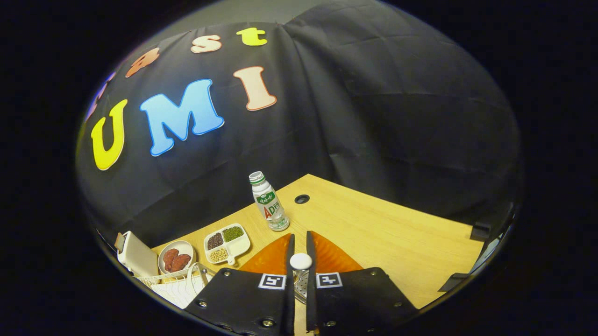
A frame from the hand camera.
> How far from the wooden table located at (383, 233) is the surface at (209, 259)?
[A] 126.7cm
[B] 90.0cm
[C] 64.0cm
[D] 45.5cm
[D] 45.5cm
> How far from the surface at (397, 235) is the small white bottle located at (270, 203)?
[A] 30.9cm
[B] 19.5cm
[A] 30.9cm
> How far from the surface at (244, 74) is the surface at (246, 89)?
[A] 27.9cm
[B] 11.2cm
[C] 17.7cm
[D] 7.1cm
[B] 11.2cm
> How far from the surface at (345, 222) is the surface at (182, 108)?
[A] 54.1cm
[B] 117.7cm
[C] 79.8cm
[C] 79.8cm
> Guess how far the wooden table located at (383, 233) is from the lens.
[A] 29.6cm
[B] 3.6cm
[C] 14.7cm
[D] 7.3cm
[A] 29.6cm
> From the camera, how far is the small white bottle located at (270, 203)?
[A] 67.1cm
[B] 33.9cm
[B] 33.9cm
